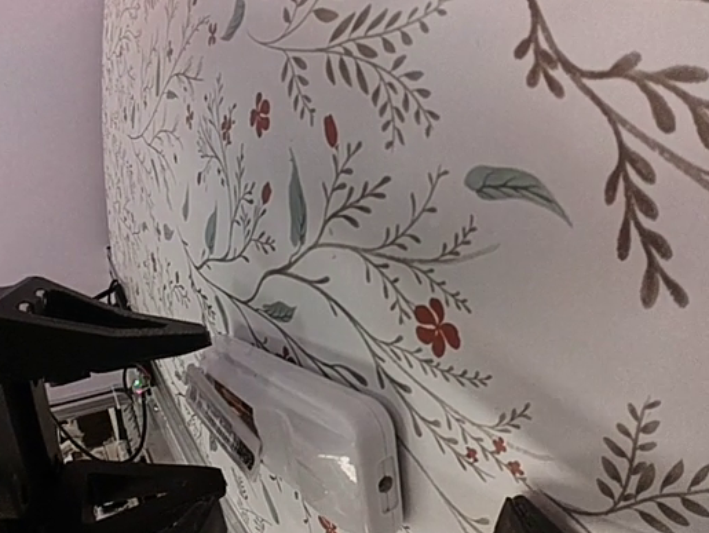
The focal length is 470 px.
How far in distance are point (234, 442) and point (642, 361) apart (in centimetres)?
15.3

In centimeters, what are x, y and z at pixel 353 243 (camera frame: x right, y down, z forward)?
(0.0, -0.6, 13.0)

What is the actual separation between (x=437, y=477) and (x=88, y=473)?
0.145 m

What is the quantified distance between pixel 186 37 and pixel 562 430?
252mm

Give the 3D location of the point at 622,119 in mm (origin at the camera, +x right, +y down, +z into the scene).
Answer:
(42, -24, 64)

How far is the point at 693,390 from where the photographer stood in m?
0.059

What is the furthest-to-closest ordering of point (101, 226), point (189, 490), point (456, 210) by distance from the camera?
point (101, 226) > point (189, 490) > point (456, 210)

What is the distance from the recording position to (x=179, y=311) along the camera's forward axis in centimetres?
32.3

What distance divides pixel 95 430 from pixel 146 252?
1165 mm

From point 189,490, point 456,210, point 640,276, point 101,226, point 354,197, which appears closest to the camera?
point 640,276

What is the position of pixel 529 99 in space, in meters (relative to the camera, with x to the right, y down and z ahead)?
(0.031, -0.030, 0.077)

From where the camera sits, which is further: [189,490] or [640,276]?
[189,490]

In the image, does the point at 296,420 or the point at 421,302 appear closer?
the point at 421,302

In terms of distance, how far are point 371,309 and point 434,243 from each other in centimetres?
3.2

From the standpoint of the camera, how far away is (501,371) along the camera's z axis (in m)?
0.093

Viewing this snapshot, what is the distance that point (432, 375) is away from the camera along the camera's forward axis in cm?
11.1

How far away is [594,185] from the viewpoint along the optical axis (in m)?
0.070

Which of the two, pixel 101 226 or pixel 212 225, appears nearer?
pixel 212 225

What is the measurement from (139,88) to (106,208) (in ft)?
1.355

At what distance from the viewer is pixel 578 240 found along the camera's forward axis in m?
0.075

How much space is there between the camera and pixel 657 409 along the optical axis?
6.5 centimetres

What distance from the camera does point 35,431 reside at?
0.148 meters

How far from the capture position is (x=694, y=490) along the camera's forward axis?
2.31 inches
